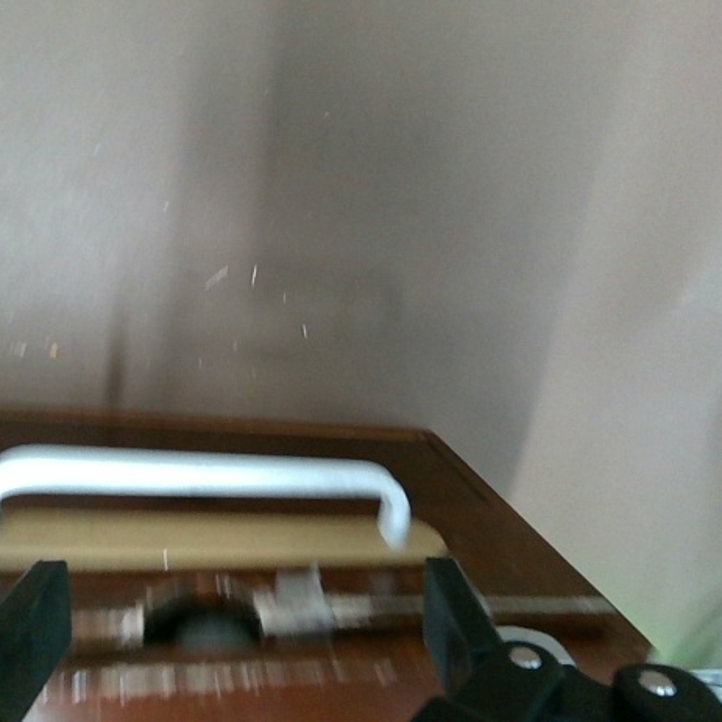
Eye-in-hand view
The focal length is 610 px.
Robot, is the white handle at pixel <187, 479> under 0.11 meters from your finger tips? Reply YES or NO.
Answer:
YES
